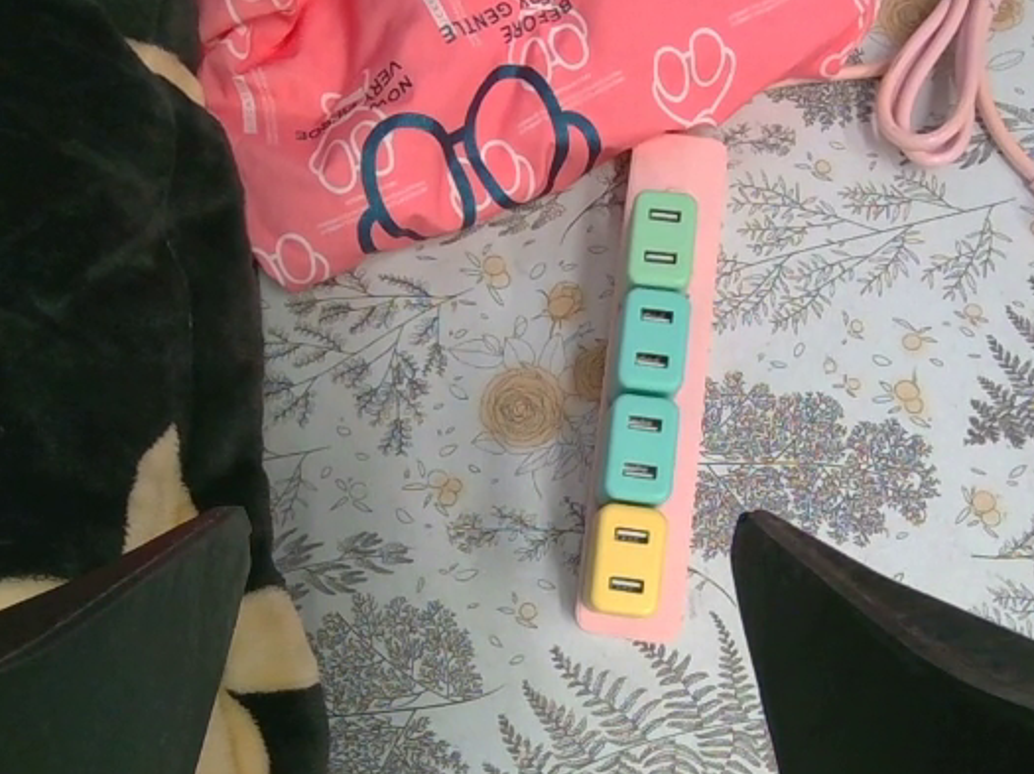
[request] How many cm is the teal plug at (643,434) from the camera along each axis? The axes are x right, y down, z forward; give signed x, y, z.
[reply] (5.2, 0.6, 31.7)
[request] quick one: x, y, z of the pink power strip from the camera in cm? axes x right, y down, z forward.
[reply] (7.9, -11.7, 38.8)
